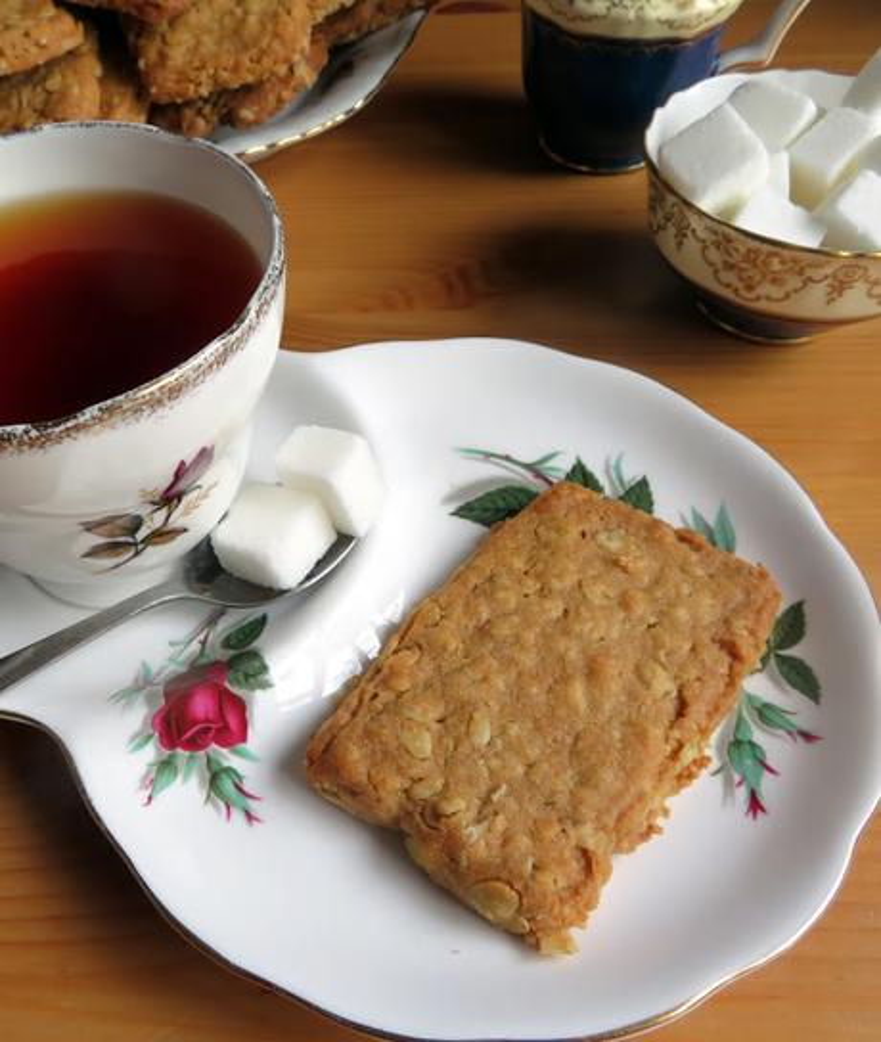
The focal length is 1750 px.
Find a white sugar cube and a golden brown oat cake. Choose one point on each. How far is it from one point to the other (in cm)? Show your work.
White sugar cube: at (272, 535), depth ~ 30.0 cm
Golden brown oat cake: at (548, 703), depth ~ 28.1 cm
Offset in the image plane ~ 5.3 cm
Depth offset = 30.0 - 28.1 = 1.9 cm
Total distance = sqrt(offset in the image plane**2 + depth offset**2) = sqrt(5.3**2 + 1.9**2) = 5.6 cm
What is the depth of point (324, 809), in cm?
27.7
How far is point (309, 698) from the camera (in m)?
0.29
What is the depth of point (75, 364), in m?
0.29
